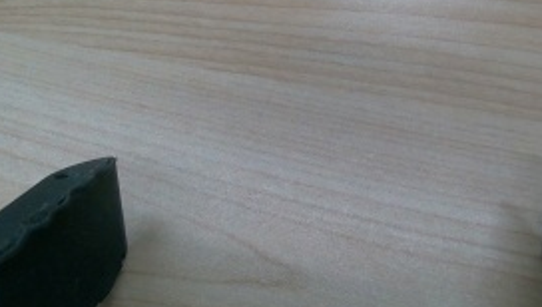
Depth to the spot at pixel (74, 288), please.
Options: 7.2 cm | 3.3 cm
7.2 cm
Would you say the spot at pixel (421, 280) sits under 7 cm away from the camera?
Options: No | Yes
No
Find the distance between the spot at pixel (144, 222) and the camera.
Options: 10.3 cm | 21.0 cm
10.3 cm
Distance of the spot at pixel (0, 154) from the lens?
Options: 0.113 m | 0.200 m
0.113 m
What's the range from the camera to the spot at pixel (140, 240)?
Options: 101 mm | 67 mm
101 mm
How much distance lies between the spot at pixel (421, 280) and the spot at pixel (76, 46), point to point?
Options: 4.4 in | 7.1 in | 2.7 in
4.4 in
